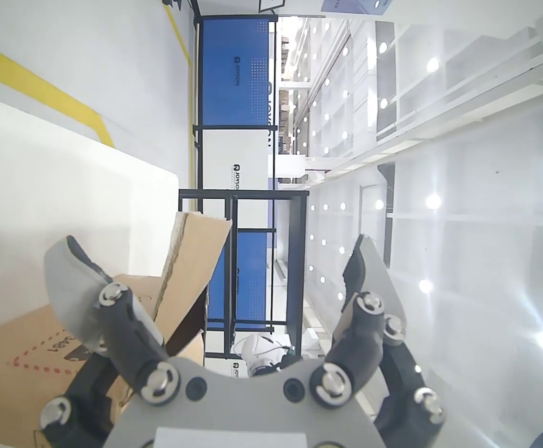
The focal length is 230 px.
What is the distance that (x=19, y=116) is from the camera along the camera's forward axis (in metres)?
0.178

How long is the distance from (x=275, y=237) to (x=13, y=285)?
120.93 inches

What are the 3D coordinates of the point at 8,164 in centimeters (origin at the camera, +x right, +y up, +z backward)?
(-23.3, 5.4, -16.8)

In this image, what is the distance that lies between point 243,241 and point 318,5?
3089 mm

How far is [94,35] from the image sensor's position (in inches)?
40.93

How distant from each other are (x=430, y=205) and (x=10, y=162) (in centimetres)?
473.1

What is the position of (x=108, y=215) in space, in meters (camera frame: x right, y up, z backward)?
(-0.258, 0.014, -0.334)

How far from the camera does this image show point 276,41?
2989mm

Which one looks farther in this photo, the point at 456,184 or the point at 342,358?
the point at 456,184

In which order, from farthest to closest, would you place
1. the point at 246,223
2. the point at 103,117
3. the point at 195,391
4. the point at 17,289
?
the point at 246,223, the point at 103,117, the point at 17,289, the point at 195,391

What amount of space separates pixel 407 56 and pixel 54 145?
16.434 feet

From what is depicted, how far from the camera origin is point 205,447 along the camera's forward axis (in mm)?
45

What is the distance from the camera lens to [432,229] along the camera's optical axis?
3.923m

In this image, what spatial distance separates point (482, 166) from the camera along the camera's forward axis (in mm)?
3170

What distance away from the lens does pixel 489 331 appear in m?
3.043

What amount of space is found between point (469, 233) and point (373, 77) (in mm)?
3171

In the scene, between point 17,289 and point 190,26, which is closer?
point 17,289

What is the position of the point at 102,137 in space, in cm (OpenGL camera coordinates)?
(-95.4, 49.3, -118.8)

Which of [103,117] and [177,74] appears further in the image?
[177,74]

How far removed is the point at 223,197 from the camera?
3.284 feet

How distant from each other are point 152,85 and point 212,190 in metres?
1.406

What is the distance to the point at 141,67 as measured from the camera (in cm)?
155.3

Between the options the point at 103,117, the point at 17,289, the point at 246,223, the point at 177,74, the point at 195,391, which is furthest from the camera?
the point at 246,223
